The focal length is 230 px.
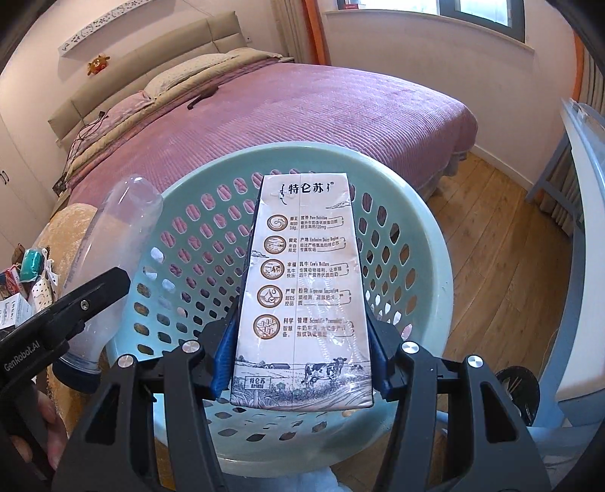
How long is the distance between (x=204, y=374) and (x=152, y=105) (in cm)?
161.4

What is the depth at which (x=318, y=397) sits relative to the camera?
74mm

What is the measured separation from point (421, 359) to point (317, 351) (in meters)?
0.040

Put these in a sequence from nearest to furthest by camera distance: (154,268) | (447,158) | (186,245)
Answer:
(154,268) → (186,245) → (447,158)

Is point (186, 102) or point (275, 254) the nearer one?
point (275, 254)

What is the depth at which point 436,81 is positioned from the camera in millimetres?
1046

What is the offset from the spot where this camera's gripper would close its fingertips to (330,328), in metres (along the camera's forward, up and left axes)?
(-0.038, 0.003, -0.010)

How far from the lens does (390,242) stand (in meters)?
0.186

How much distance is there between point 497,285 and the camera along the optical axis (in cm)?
69.8

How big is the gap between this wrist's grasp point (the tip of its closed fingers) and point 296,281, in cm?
3.2

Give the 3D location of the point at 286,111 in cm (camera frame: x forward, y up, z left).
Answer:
(66.6, 43.9, 5.2)

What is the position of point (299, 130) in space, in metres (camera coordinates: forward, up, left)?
(0.569, 0.308, 0.010)

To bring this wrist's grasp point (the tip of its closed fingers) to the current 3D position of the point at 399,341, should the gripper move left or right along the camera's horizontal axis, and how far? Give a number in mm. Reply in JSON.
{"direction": "right", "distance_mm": 37}

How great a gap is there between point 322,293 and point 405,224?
0.316ft

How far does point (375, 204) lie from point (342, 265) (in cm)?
10.3

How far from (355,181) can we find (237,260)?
0.552 ft

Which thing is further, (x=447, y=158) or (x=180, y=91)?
(x=180, y=91)

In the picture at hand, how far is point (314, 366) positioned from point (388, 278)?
14.0 centimetres

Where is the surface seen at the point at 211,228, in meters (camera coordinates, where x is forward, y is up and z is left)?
(0.248, 0.020, 0.103)

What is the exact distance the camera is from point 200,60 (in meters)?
1.156

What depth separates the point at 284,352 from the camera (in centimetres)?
8.5

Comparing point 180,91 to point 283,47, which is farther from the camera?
point 283,47

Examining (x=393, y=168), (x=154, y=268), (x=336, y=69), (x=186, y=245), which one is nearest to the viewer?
(x=154, y=268)

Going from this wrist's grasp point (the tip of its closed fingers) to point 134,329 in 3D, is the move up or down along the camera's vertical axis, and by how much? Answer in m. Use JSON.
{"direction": "down", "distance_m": 0.035}

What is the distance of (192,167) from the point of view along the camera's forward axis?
566 millimetres

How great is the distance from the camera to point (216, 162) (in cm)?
21.7

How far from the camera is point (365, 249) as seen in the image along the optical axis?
0.235 meters
